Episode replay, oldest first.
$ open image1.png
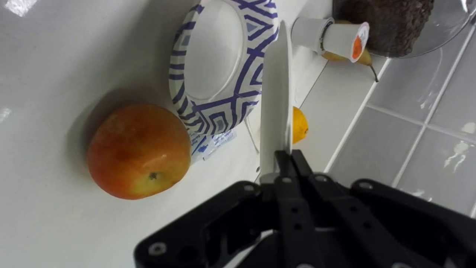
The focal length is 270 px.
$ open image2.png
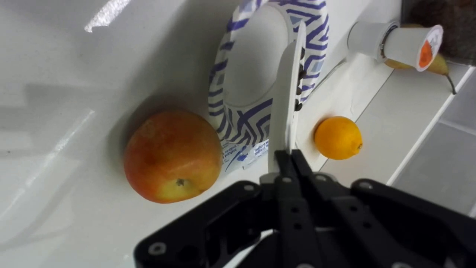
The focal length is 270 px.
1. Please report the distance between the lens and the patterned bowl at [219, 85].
The depth of the patterned bowl at [219, 85] is 22.9 centimeters.
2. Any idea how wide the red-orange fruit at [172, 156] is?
In reality, the red-orange fruit at [172, 156] is 7.7 centimeters wide.
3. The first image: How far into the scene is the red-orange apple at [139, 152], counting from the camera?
The estimated depth of the red-orange apple at [139, 152] from the camera is 19.6 centimeters.
